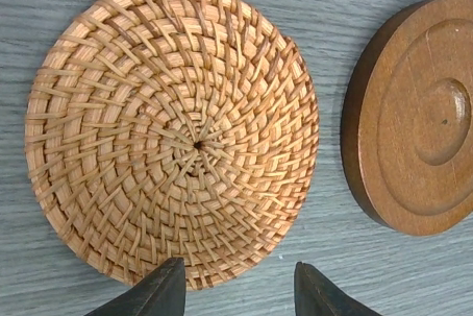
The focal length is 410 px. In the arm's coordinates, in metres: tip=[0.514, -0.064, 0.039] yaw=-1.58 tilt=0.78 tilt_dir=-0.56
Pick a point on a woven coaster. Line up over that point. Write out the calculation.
Woven coaster: pixel (173, 114)
Going straight down, the gripper lands at: (223, 257)
Offset right in the image ≈ -0.020 m
Offset up in the image ≈ 0.054 m
Image right, in the arm's axes = (cos(yaw), sin(yaw)) = (cos(-1.58), sin(-1.58)) = (-0.009, -1.000)
Image up, in the arm's axes = (-sin(yaw), cos(yaw)) = (1.000, -0.009)
Move = offset right × image right + offset up × image up = -0.020 × (-0.009, -1.000) + 0.054 × (1.000, -0.009) = (0.054, 0.020) m
Target = tip + move = (0.514, -0.064) + (0.054, 0.020) = (0.568, -0.044) m
Length of the move = √(0.054² + 0.020²) = 0.058 m
Already lined up (within 0.02 m)? 0.058 ≥ 0.02, so no
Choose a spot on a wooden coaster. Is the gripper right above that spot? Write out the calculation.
Wooden coaster: pixel (432, 101)
Going straight down, the gripper lands at: (223, 257)
Offset right in the image ≈ 0.105 m
Offset up in the image ≈ 0.062 m
Image right, in the arm's axes = (cos(yaw), sin(yaw)) = (cos(-1.58), sin(-1.58)) = (-0.009, -1.000)
Image up, in the arm's axes = (-sin(yaw), cos(yaw)) = (1.000, -0.009)
Move = offset right × image right + offset up × image up = 0.105 × (-0.009, -1.000) + 0.062 × (1.000, -0.009) = (0.061, -0.106) m
Target = tip + move = (0.514, -0.064) + (0.061, -0.106) = (0.575, -0.170) m
Length of the move = √(0.061² + (-0.106)²) = 0.122 m
Lined up (within 0.02 m)? 0.122 ≥ 0.02, so no
